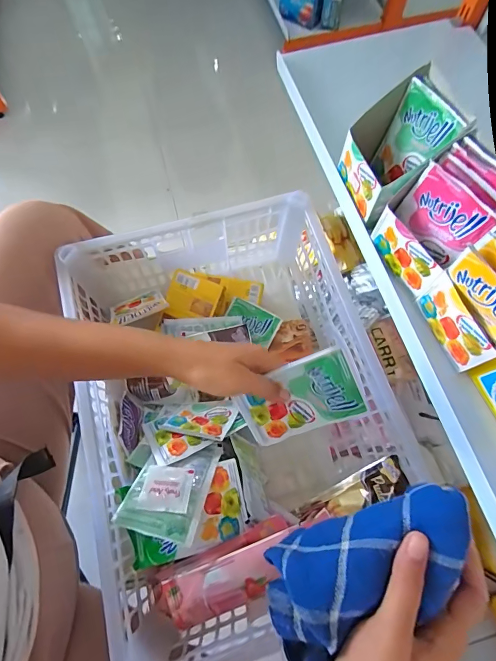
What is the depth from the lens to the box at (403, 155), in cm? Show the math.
Edges: (346, 189), (445, 91)
Physical size parallel to the image plane ≈ 13.8 cm
Size in pixels = √((445 − 346)² + (189 − 91)²) = 139 px
Focal length ≈ 360 px
Depth = focal length × physical size ÷ size in pixels = 360 × 13.8 ÷ 139 = 35.7 cm
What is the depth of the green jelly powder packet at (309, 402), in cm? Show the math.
Edges: (245, 421), (354, 378)
Physical size parallel to the image plane ≈ 11.3 cm
Size in pixels = √((354 − 245)² + (421 − 378)²) = 117 px
Depth = focal length × physical size ÷ size in pixels = 360 × 11.3 ÷ 117 = 34.8 cm
